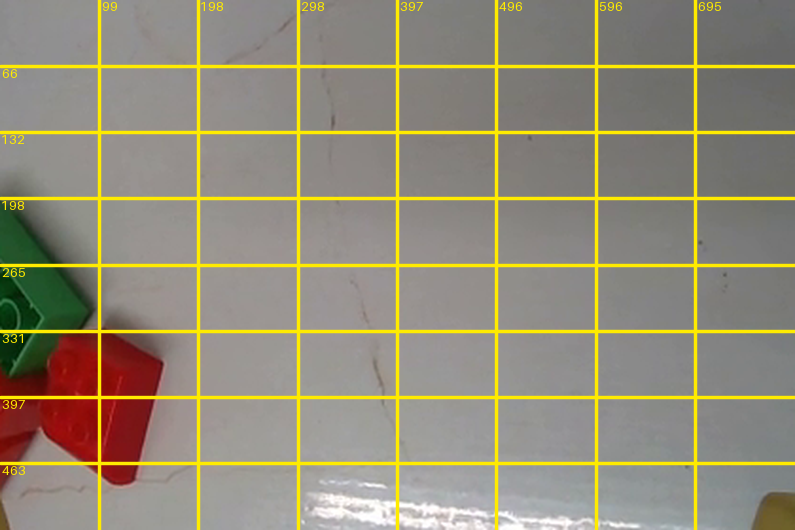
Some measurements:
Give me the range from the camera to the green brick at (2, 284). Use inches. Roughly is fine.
10 inches
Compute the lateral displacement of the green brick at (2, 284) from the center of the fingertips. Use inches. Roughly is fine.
Left: 5 inches
